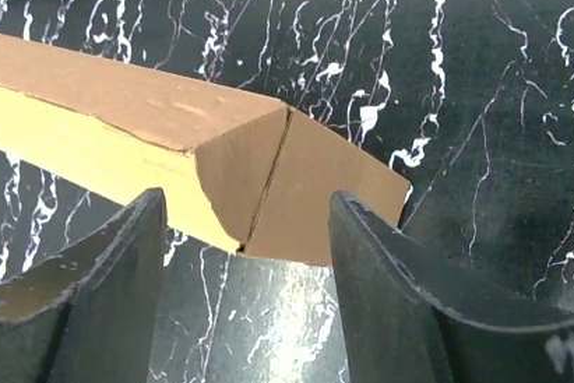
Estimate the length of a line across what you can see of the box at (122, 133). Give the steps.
True span ≈ 6.2 cm
Opposite edges: (97, 191), (151, 70)
Apparent span = √((151 − 97)² + (191 − 70)²) = 133 px
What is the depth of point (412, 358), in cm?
7.4
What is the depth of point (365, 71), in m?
0.409
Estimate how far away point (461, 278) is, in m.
0.085
